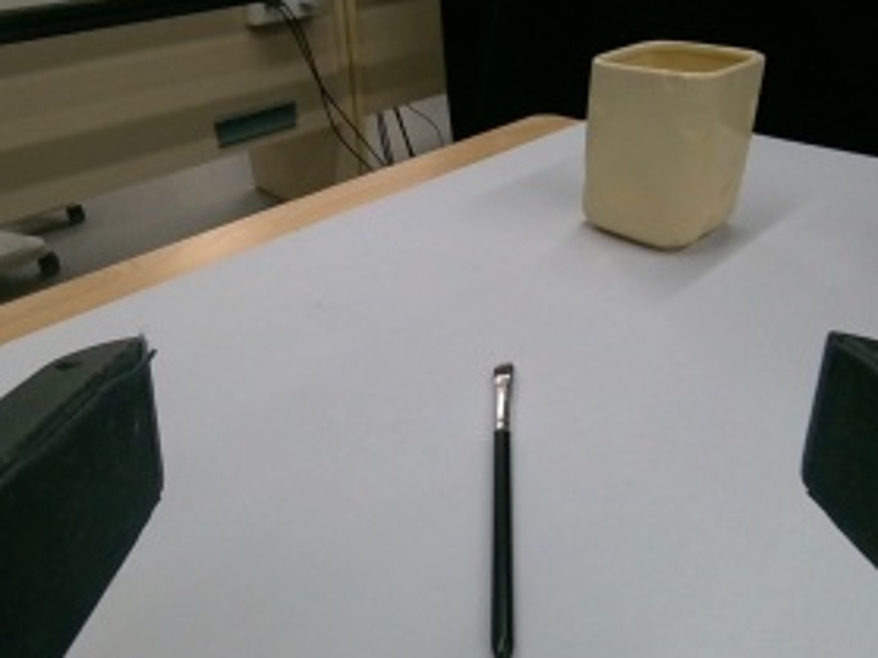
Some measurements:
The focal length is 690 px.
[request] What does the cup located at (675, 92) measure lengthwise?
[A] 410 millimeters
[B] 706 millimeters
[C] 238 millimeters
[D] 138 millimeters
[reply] D
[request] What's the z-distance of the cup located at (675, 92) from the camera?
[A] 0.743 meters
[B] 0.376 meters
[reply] B
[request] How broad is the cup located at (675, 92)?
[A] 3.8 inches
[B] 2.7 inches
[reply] A
